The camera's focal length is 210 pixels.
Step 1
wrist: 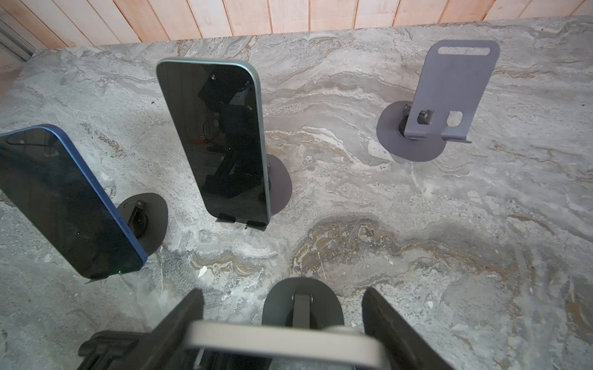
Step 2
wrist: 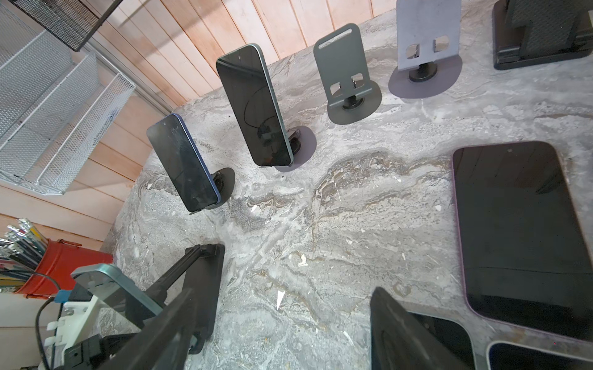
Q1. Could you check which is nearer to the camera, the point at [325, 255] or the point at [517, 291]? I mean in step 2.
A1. That's the point at [517, 291].

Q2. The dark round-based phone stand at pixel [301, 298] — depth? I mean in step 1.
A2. I'd estimate 20.9 cm.

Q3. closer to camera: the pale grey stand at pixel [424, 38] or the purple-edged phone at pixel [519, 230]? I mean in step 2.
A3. The purple-edged phone is closer.

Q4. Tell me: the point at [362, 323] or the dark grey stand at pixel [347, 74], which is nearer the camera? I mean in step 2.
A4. Closer: the point at [362, 323]

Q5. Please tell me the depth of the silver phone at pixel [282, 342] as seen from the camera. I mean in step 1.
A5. 6.4 cm from the camera.

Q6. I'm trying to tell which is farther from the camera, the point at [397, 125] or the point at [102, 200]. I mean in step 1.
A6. My answer is the point at [397, 125].

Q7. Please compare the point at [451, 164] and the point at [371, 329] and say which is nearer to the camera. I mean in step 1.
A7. It looks like the point at [371, 329] is nearer.

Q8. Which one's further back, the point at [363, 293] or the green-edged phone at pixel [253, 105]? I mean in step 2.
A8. The green-edged phone at pixel [253, 105] is the more distant one.

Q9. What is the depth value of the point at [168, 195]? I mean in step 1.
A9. Approximately 28.1 cm.

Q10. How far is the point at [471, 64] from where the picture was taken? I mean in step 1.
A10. Maybe 18.5 cm.

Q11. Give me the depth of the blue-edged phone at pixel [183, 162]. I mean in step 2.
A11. Looks like 33.6 cm.

